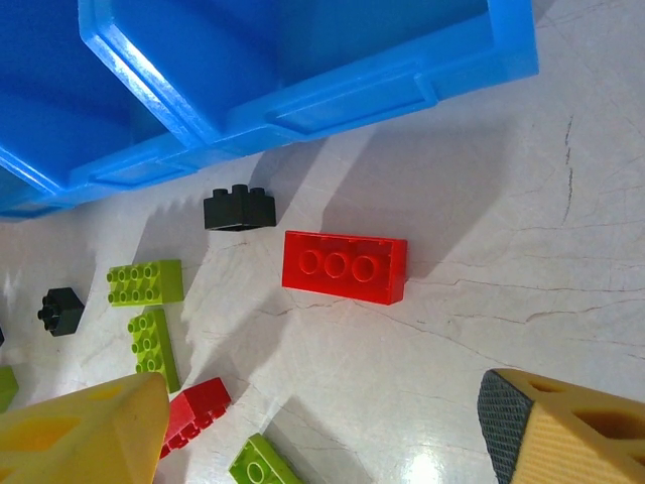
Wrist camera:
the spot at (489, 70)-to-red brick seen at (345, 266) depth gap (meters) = 0.053
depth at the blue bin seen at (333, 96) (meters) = 0.170
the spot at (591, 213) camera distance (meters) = 0.165
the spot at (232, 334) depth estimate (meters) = 0.270
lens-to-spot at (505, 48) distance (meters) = 0.134
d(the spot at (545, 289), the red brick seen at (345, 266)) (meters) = 0.092
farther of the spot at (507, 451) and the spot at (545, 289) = spot at (545, 289)
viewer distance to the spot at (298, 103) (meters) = 0.177
